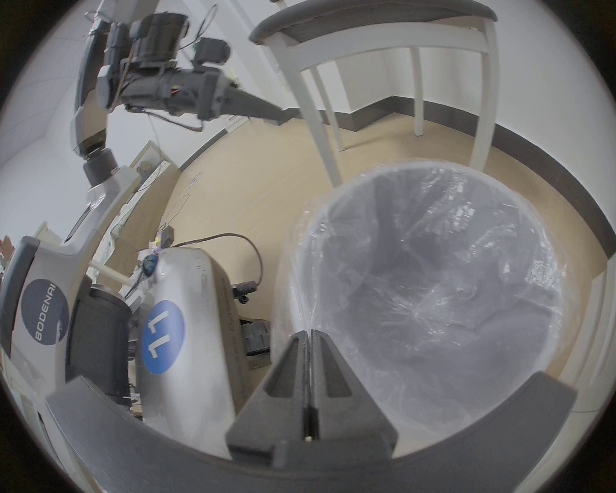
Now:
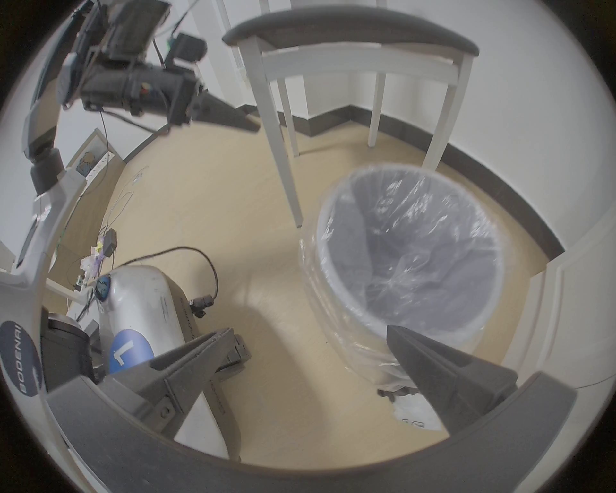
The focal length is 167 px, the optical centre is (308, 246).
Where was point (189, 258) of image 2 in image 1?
[236, 246]
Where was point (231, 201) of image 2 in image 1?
[279, 197]
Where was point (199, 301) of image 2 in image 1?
[243, 286]
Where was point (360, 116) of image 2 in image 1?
[404, 107]
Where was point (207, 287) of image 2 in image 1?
[252, 275]
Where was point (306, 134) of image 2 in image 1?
[351, 130]
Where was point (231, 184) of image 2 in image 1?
[279, 181]
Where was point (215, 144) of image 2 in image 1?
[263, 147]
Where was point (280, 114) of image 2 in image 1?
[322, 112]
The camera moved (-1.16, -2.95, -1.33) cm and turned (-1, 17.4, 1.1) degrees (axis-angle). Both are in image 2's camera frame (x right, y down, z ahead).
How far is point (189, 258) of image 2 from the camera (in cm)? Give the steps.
Match in image 1: (236, 246)
Lens distortion: too large to triangulate
Depth by eye: about 48.1 cm
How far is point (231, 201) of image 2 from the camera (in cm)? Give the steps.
Match in image 1: (279, 197)
Lens distortion: too large to triangulate
Depth by eye: about 57.3 cm
